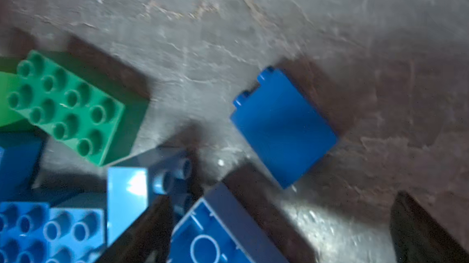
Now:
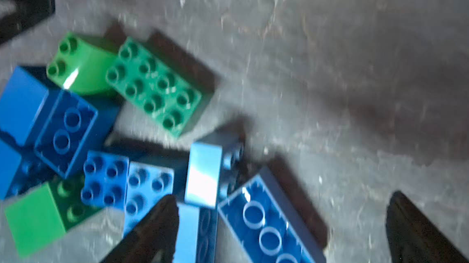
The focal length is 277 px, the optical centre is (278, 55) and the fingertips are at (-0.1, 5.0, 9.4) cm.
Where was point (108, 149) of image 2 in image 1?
[34, 193]
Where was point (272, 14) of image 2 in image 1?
out of view
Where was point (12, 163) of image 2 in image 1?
out of view
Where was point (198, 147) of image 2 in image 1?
[115, 172]
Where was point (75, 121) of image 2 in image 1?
out of view
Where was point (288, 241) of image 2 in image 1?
out of view
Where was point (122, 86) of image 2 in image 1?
[27, 111]
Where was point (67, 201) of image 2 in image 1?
out of view
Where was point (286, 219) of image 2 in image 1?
[245, 251]
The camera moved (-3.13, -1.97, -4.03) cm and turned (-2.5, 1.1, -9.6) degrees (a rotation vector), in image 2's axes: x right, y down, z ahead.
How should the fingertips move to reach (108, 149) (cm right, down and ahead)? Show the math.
Match in image 1: (34, 193)
Lens distortion: small
Without the rotation = (34, 193) rotated by (2.5, -1.1, 9.6) degrees = (10, 138)
Disparity in x = 10 − 108 = -98 px
Pixels from centre = 10 − 278 = -268 px
Depth = (focal length × move right − pixels from centre × move ahead) / disparity = (277 × (-3.13) − (-268) × (-4.03)) / (-98) = (-867.01 − 1080.04) / (-98) = -1947.05 / (-98) = 19.9 cm
Right of the camera ≈ -12.3 cm
Down from the camera ≈ 6.3 cm
From the fingertips = (right, down, depth) − fingertips = (-12.3, 6.3, 19.9) − (-0.1, 5.0, 9.4) = (-12.2, 1.3, 10.5) cm
Between the fingers? no
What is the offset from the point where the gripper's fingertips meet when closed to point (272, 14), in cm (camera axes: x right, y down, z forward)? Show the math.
Match in image 1: out of view, so can't triangulate
Depth by eye ≈ 18.5 cm
Right of the camera = (x − centre x) × depth / focal length = (272 − 278) × 18.5 / 277 = -0.4 cm
Down from the camera = (y − centre y) × depth / focal length = (14 − 55) × 18.5 / 277 = -2.7 cm
From the fingertips = (right, down, depth) − fingertips = (-0.4, -2.7, 18.5) − (-0.1, 5.0, 9.4) = (-0.3, -7.7, 9.1) cm
Between the fingers? no
